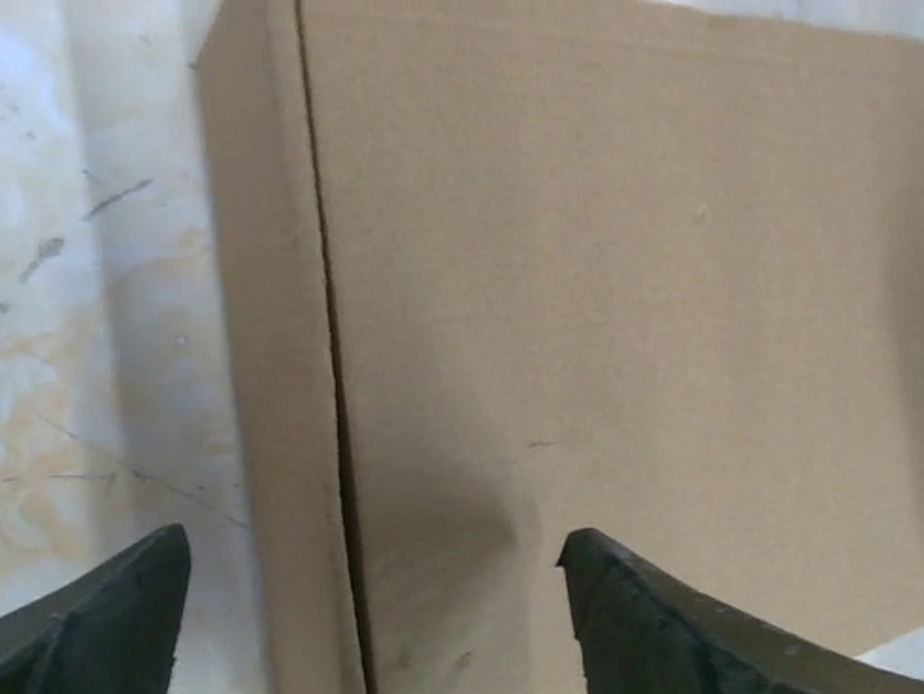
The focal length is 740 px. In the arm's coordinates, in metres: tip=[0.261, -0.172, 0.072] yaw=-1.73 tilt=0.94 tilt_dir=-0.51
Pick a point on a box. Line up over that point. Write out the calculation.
Box: pixel (611, 264)
Spot straight below the gripper: (385, 548)
Error right in the picture ≈ 0.054 m
Error up in the picture ≈ 0.061 m
Picture right, in the arm's axes = (cos(yaw), sin(yaw)) = (cos(-1.73), sin(-1.73)) = (-0.159, -0.987)
Picture up, in the arm's axes = (-sin(yaw), cos(yaw)) = (0.987, -0.159)
Move = error right × picture right + error up × picture up = 0.054 × (-0.159, -0.987) + 0.061 × (0.987, -0.159) = (0.052, -0.063) m
New position = tip + move = (0.261, -0.172) + (0.052, -0.063) = (0.313, -0.235) m
Length of the move = √(0.052² + (-0.063)²) = 0.082 m
Lined up to begin with (within 0.02 m)? 0.082 ≥ 0.02, so no
